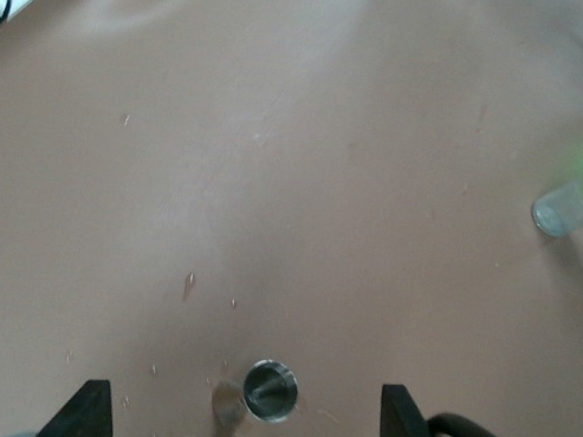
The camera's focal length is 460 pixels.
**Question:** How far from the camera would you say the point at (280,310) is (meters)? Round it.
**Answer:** 0.53

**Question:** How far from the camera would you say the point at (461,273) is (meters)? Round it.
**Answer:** 0.66

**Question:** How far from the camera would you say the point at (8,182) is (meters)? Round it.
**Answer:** 0.46

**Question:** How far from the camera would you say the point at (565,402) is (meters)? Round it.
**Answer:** 0.64

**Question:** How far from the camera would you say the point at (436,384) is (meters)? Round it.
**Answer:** 0.57

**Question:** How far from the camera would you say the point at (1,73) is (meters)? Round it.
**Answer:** 0.51

